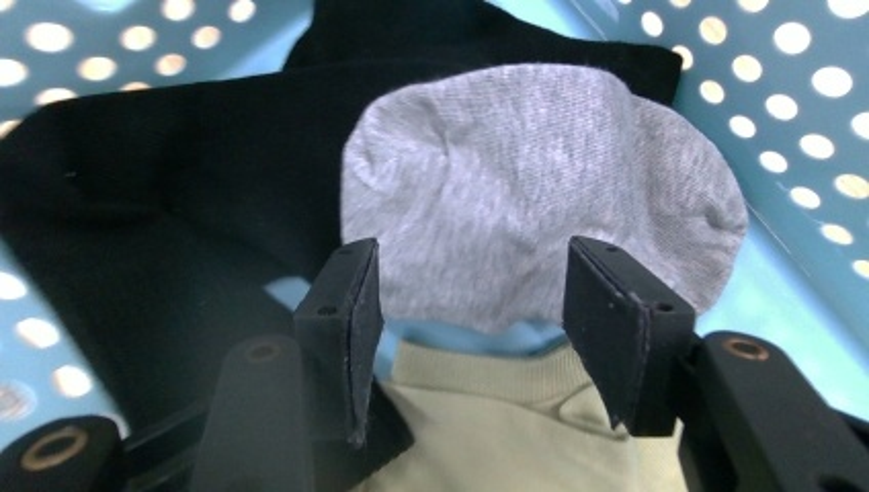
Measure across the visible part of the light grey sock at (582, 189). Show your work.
Actual size ≈ 12.1 cm
Edge pixels: (343, 214), (730, 175)
Size in pixels = sqrt((730 - 343)^2 + (214 - 175)^2) = 389 px
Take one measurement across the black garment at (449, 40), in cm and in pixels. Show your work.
Actual size ≈ 12.4 cm
Edge pixels: (309, 27), (679, 62)
Size in pixels = sqrt((679 - 309)^2 + (62 - 27)^2) = 372 px
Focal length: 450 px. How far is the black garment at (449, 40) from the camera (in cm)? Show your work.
Distance = focal length * actual size / size in pixels = 450 * 12.4 / 372 = 15.0 cm
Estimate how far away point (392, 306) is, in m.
0.138
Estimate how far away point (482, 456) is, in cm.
14.9
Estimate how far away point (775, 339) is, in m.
0.159
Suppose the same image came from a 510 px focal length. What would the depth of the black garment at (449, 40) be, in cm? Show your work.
Distance = focal length * actual size / size in pixels = 510 * 12.4 / 372 = 17.0 cm
